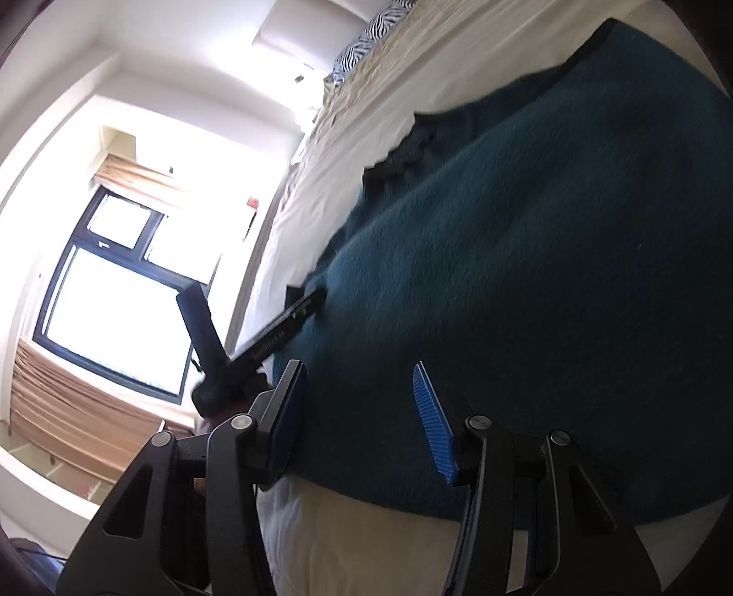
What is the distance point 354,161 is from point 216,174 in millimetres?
2381

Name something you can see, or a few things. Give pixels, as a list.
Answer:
- window [114, 298]

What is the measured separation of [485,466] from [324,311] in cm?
23.7

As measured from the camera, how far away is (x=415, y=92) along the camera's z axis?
0.336m

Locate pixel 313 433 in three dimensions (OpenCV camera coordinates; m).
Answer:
(-0.038, 0.111, 0.212)

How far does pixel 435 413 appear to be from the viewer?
82 mm

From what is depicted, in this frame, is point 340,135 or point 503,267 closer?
point 503,267

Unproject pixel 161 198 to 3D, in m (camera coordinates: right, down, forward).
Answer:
(-1.955, -0.980, 2.188)

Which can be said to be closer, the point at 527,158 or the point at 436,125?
the point at 527,158

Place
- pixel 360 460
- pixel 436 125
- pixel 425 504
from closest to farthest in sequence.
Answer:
pixel 425 504 < pixel 360 460 < pixel 436 125

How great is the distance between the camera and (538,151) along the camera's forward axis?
123mm

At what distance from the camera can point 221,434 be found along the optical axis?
6.5 centimetres

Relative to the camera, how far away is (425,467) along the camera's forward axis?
12.7cm

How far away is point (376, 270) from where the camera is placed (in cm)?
22.5

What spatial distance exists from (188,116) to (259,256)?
1.398 m

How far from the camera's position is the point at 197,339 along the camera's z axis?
274 millimetres

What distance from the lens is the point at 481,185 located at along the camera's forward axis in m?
0.154

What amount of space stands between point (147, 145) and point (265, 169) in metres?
1.249
